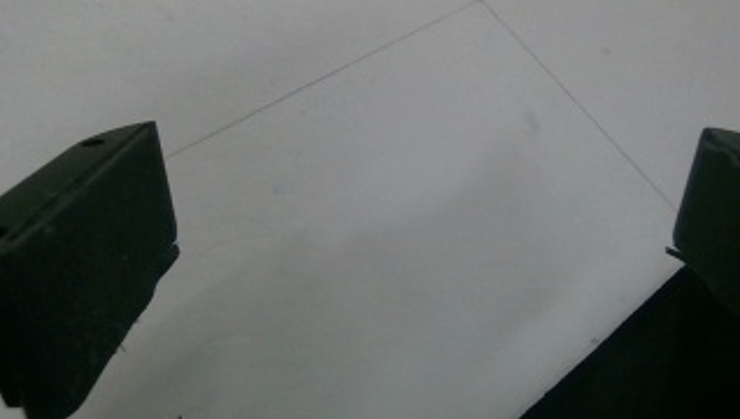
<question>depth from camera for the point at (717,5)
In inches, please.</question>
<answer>about 7.4 in</answer>
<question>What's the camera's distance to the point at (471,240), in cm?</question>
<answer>about 13.9 cm</answer>
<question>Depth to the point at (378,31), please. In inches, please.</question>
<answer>about 6.4 in</answer>
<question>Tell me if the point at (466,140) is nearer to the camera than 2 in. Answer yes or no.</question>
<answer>no</answer>
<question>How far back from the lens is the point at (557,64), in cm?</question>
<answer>about 16.7 cm</answer>
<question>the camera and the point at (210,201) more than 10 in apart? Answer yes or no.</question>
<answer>no</answer>
